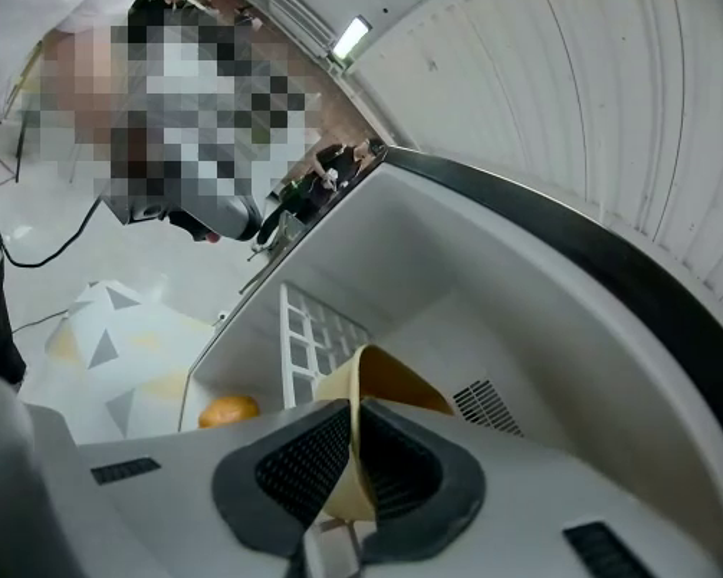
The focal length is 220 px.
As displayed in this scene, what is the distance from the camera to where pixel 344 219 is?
0.204m

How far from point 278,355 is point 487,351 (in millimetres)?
275

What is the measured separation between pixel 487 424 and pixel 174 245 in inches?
84.94

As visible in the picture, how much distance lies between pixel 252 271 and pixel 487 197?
227.4 centimetres

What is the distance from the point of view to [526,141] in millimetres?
1679

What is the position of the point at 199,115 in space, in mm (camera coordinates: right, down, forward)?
(-129, -138, 120)

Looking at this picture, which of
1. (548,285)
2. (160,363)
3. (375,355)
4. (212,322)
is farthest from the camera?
(212,322)

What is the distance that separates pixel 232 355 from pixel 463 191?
334mm

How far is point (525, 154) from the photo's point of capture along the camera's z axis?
183.9 centimetres

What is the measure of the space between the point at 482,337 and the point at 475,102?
2872mm

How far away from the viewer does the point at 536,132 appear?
1483 mm

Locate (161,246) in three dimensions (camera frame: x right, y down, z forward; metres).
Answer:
(-1.568, -0.334, 1.330)

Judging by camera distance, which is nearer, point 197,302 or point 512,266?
point 512,266

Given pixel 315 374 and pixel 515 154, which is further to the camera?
pixel 515 154

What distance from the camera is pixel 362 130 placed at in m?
4.042

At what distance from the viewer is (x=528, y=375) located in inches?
7.66

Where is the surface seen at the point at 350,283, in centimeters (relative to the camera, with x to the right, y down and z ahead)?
(-1.4, -0.6, 25.6)

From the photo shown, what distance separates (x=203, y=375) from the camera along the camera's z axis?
11.90 inches

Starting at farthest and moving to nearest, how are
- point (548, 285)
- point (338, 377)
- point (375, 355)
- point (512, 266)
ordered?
point (375, 355)
point (338, 377)
point (512, 266)
point (548, 285)

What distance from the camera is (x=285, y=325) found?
0.181 m

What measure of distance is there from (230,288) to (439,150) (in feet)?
12.609

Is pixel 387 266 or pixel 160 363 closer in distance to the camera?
pixel 387 266

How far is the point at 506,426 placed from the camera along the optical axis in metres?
0.188
